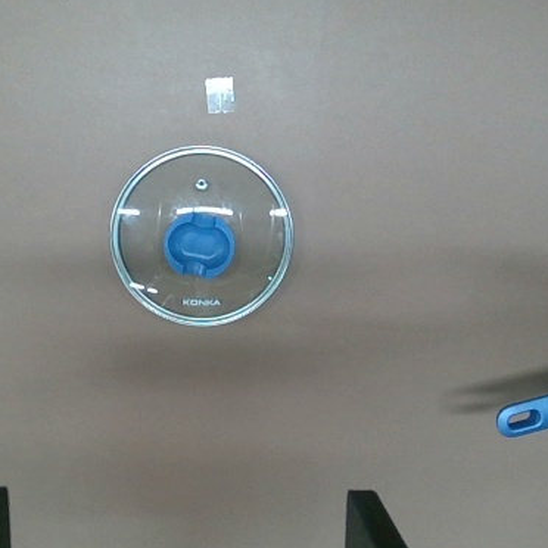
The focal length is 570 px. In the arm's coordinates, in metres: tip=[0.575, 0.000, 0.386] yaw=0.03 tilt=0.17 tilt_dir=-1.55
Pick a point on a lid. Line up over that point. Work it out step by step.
Lid: pixel (201, 234)
Spot straight below the gripper: (204, 258)
Gap right in the image ≈ -0.002 m
Gap up in the image ≈ 0.020 m
Image right, in the arm's axes = (cos(yaw), sin(yaw)) = (cos(0.03), sin(0.03)) = (1.000, 0.030)
Image up, in the arm's axes = (-sin(yaw), cos(yaw)) = (-0.030, 1.000)
Move = gap right × image right + gap up × image up = -0.002 × (1.000, 0.030) + 0.020 × (-0.030, 1.000) = (-0.003, 0.020) m
New position = tip + move = (0.575, 0.000) + (-0.003, 0.020) = (0.572, 0.020) m
Distance to move = √((-0.003)² + 0.020²) = 0.02022 m
Lined up before moving (within 0.02 m)? 0.02022 ≥ 0.02, so no
